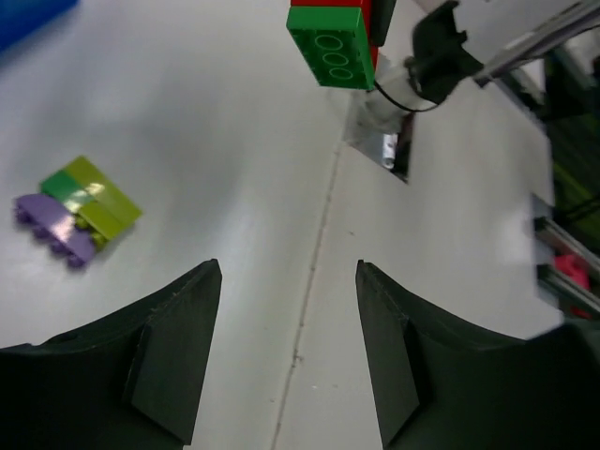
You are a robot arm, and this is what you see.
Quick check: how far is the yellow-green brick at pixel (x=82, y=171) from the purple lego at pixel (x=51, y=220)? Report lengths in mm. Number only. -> 45
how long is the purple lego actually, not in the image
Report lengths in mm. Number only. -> 63
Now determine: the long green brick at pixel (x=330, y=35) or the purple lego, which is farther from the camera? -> purple lego
